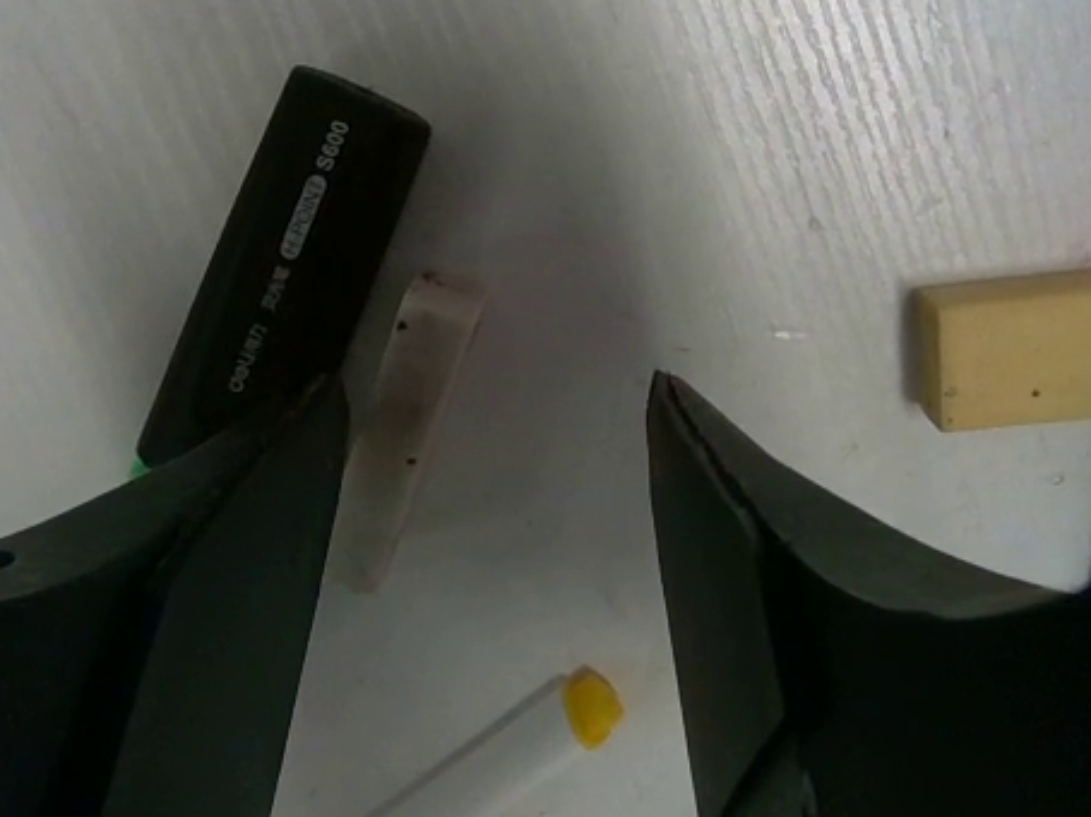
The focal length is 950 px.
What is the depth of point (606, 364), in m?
0.165
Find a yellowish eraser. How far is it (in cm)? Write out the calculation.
Pixel: (1022, 349)
Opposite edges: (1028, 277), (1042, 420)
Apparent size = sqrt((1042 - 1028)**2 + (420 - 277)**2) = 144 px
Real size ~ 2.3 cm
Distance from the camera = focal length * real size / apparent size = 950 * 2.3 / 144 = 15.2 cm
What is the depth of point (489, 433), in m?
0.170
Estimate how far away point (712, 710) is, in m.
0.096
